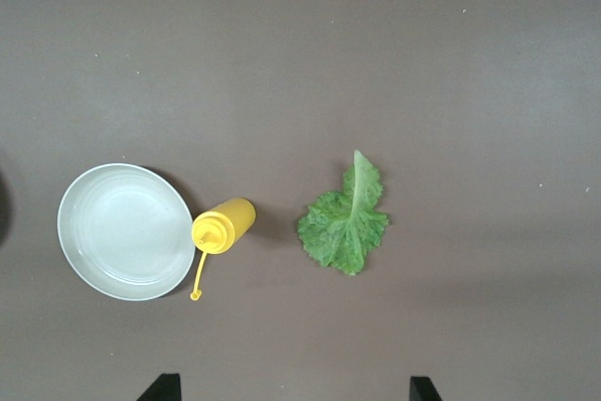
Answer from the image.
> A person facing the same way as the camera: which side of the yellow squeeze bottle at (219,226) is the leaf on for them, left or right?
Right
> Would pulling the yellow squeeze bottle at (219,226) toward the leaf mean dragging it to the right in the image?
Yes
